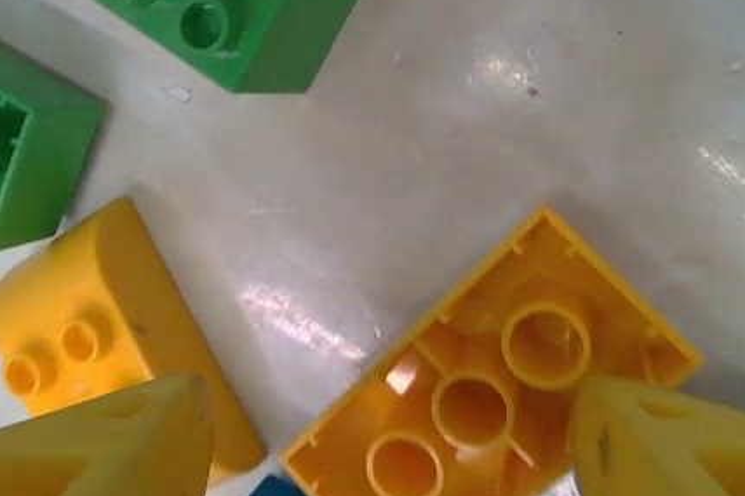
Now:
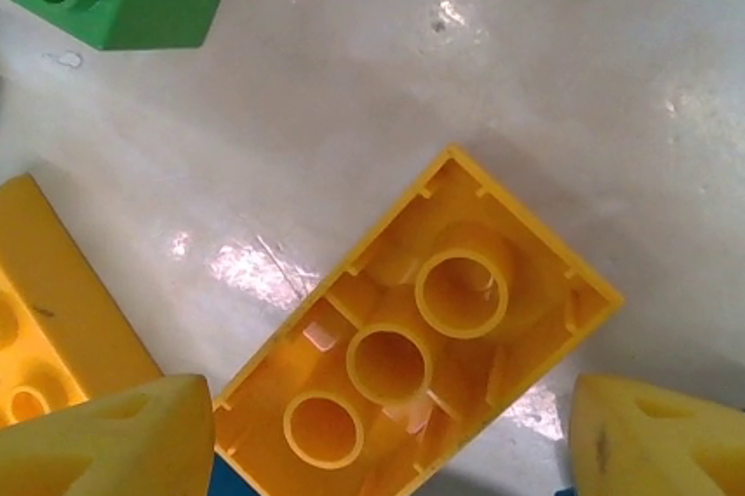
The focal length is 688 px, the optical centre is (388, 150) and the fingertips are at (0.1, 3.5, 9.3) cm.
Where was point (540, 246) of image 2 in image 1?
[625, 305]
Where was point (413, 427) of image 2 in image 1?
[487, 473]
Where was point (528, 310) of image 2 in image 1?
[607, 365]
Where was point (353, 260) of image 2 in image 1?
[445, 308]
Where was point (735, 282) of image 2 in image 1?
out of view
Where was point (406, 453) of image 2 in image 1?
out of view
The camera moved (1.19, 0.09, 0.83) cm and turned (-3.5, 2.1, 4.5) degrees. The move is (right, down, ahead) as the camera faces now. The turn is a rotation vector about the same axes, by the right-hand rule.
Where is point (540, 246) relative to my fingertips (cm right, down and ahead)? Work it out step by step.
Same point in image 1: (625, 305)
Lens distortion: small
With the camera's turn undone = (625, 305) rotated by (3.5, -2.1, -4.5) degrees = (604, 242)
Shift in x = 604 - 540 = 64 px
Pixels from centre = 604 - 388 = 216 px
Depth = (focal length · move right - pixels from centre · move ahead) / shift = (688 · 1.19 - 216 · 0.83) / 64 = (818.72 - 179.28) / 64 = 639.44 / 64 = 10.0 cm
Right of the camera = (x - centre x) · depth / focal length = (540 - 388) · 10.0 / 688 = 2.2 cm
Down from the camera = (y - centre y) · depth / focal length = (246 - 150) · 10.0 / 688 = 1.4 cm
From the fingertips = (right, down, depth) - fingertips = (2.2, 1.4, 10.0) - (0.1, 3.5, 9.3) = (2.1, -2.1, 0.7) cm
Between the fingers? no
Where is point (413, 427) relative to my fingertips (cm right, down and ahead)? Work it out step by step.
Same point in image 1: (487, 473)
Lens distortion: small
With the camera's turn undone = (487, 473) rotated by (3.5, -2.1, -4.5) degrees = (482, 414)
Shift in x = 482 - 413 = 69 px
Pixels from centre = 482 - 388 = 94 px
Depth = (focal length · move right - pixels from centre · move ahead) / shift = (688 · 1.19 - 94 · 0.83) / 69 = (818.72 - 78.02) / 69 = 740.7 / 69 = 10.7 cm
Right of the camera = (x - centre x) · depth / focal length = (413 - 388) · 10.7 / 688 = 0.4 cm
Down from the camera = (y - centre y) · depth / focal length = (427 - 150) · 10.7 / 688 = 4.3 cm
From the fingertips = (right, down, depth) - fingertips = (0.4, 4.3, 10.7) - (0.1, 3.5, 9.3) = (0.3, 0.8, 1.4) cm
Between the fingers? maybe
